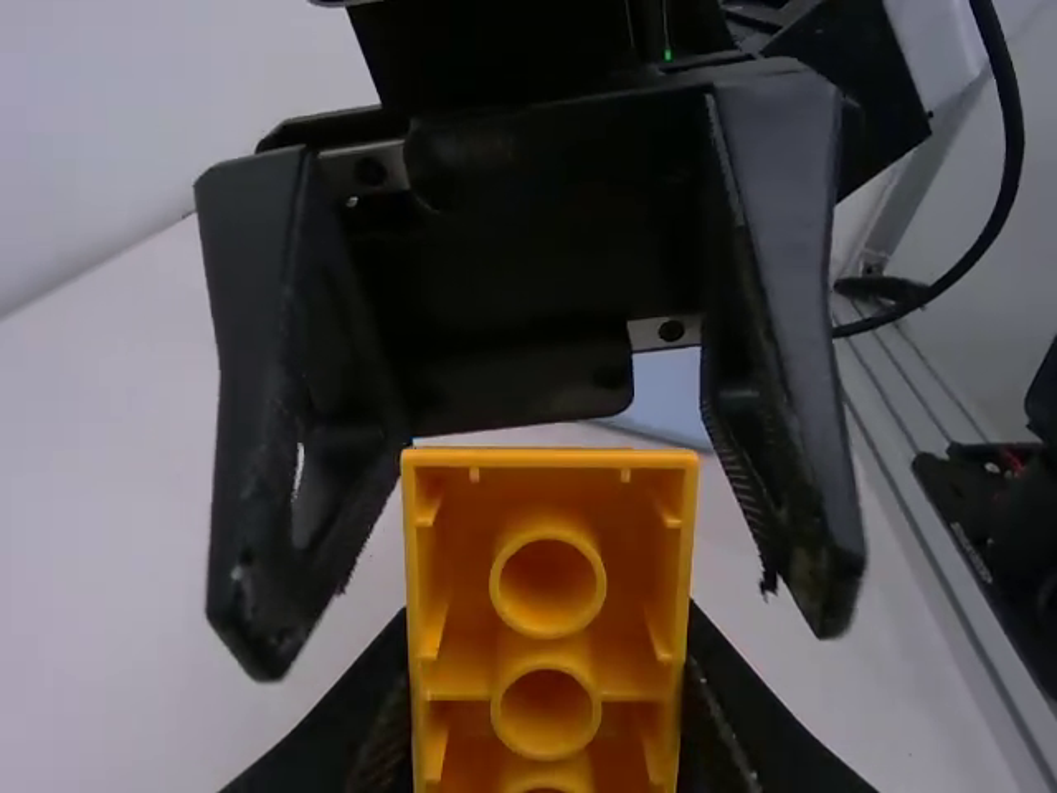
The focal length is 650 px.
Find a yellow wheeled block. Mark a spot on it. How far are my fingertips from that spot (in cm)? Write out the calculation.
Where the fingertips would meet: at (545, 636), depth ≈ 9.5 cm
Yellow wheeled block: at (549, 554), depth ≈ 8.0 cm
Forward = object depth − fingertip depth = 8.0 − 9.5 = -1.5 cm
Right of the fingertips ≈ 0.0 cm
Down from the fingertips ≈ -1.6 cm
Total distance = √(forward² + right² + down²) = √((-1.5)² + 0.0² + (-1.6)²) = 2.2 cm
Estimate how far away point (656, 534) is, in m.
0.076
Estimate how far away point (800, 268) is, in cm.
8.3
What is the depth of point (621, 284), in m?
0.133
